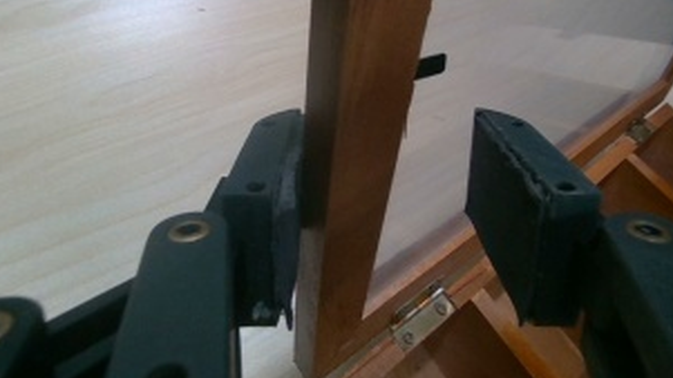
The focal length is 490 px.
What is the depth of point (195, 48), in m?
0.268
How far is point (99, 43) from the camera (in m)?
0.251
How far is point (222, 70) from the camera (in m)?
0.264
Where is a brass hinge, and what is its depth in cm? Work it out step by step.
Location: (428, 312)
Edge pixels: (410, 304), (433, 331)
Apparent span = sqrt((433 - 410)^2 + (331 - 304)^2) = 35 px
Real span: about 1.2 cm
Depth = focal length * real span / apparent span = 490 * 1.2 / 35 = 16.8 cm
